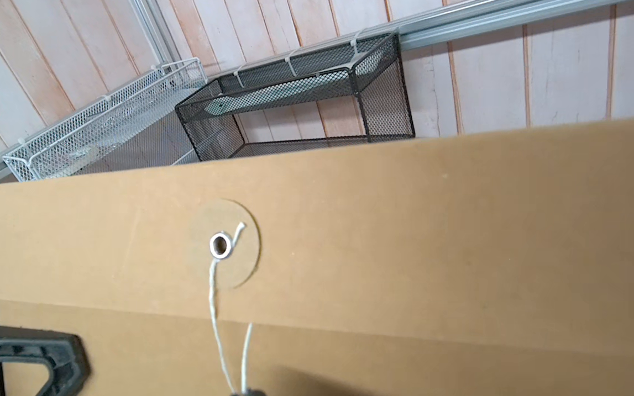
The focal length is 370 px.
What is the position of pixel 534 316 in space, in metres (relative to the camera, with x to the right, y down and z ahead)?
(0.043, 0.022, 0.084)

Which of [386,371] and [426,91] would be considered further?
[426,91]

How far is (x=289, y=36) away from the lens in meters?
0.59

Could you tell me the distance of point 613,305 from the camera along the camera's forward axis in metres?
0.08

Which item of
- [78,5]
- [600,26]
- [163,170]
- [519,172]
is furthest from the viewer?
[78,5]

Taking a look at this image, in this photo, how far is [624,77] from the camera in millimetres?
446

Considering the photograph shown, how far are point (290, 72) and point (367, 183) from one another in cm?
50.6

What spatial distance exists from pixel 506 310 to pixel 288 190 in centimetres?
5.4

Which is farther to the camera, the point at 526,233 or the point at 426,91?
the point at 426,91

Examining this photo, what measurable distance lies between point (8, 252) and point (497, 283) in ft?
0.53

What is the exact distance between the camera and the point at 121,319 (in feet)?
0.38

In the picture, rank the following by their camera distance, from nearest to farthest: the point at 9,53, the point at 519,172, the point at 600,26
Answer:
the point at 519,172 → the point at 600,26 → the point at 9,53

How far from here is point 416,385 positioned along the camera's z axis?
0.10m

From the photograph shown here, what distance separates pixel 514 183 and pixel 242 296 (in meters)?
0.07

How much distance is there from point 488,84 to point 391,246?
0.47 meters

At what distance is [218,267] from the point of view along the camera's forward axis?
0.347ft

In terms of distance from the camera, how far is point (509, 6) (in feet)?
1.42

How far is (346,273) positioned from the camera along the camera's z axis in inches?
3.82

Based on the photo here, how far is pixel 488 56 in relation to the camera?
48.4 cm

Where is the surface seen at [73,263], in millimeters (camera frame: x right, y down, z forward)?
(-86, 22, 118)

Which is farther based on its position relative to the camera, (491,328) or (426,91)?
(426,91)

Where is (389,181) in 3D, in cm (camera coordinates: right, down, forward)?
(1.6, -0.3, 9.1)
